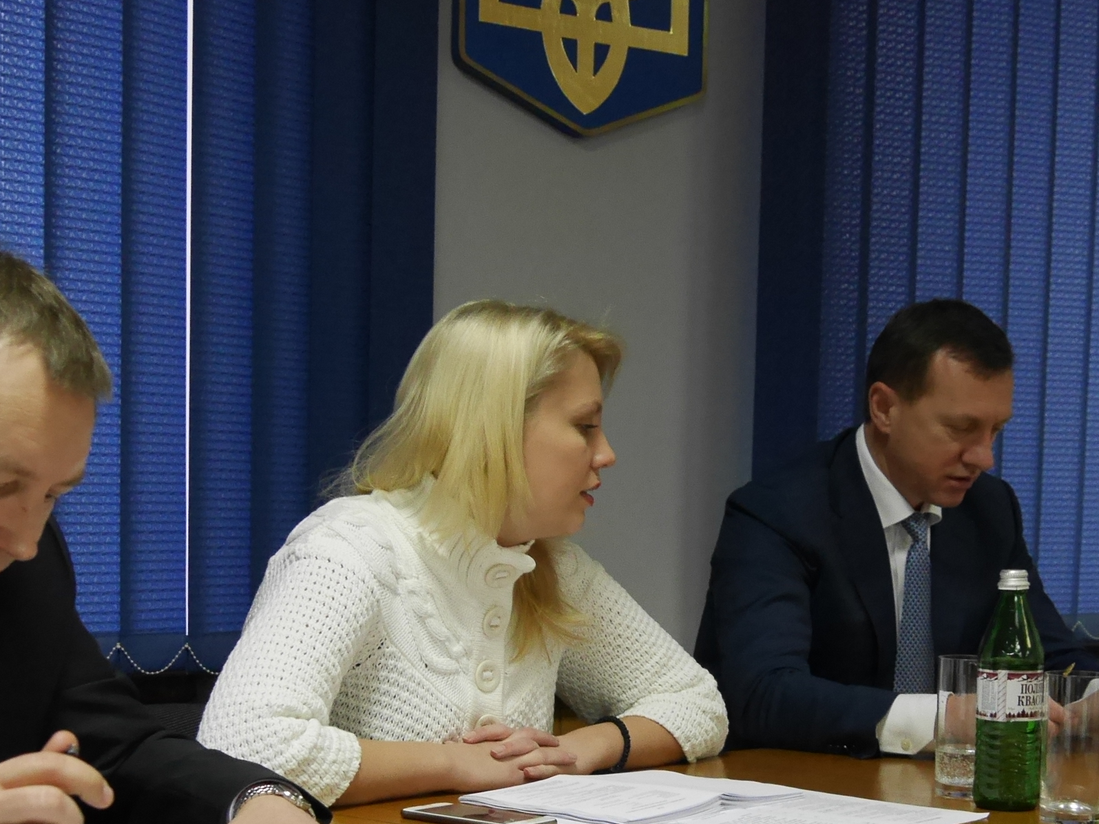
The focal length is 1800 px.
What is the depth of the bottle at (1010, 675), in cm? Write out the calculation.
Opposite edges: (1014, 570), (1008, 810)
Actual size ≈ 24.4 cm
Apparent size = √((1014 − 1008)² + (810 − 570)²) = 240 px
Depth = focal length × actual size / apparent size = 1800 × 24.4 / 240 = 183.0 cm
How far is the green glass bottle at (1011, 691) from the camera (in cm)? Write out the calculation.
Opposite edges: (1013, 569), (1010, 810)
Actual size ≈ 24.5 cm
Apparent size = √((1013 − 1010)² + (810 − 569)²) = 241 px
Depth = focal length × actual size / apparent size = 1800 × 24.5 / 241 = 183.0 cm
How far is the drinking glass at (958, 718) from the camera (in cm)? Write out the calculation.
Opposite edges: (956, 654), (953, 799)
Actual size ≈ 15.4 cm
Apparent size = √((956 − 953)² + (799 − 654)²) = 145 px
Depth = focal length × actual size / apparent size = 1800 × 15.4 / 145 = 191.2 cm
